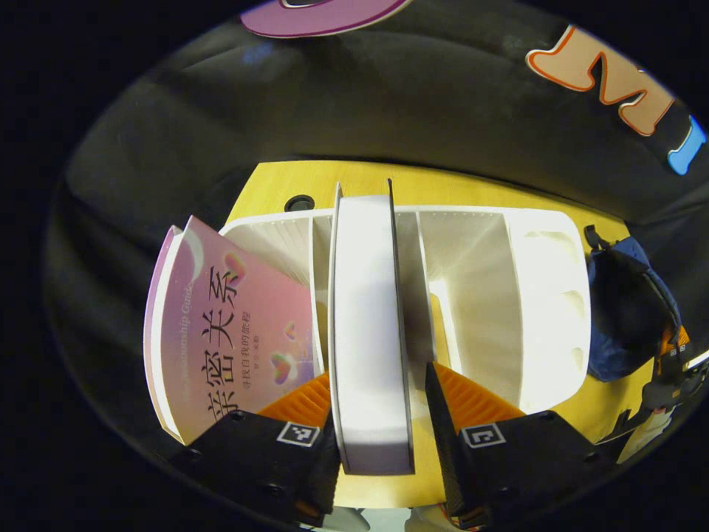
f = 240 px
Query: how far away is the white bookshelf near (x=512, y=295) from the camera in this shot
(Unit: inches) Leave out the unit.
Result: 6.6
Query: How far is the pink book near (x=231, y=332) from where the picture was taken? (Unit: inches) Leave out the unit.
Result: 5.2
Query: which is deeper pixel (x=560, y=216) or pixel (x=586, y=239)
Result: pixel (x=586, y=239)
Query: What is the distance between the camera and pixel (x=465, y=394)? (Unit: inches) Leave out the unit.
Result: 3.6
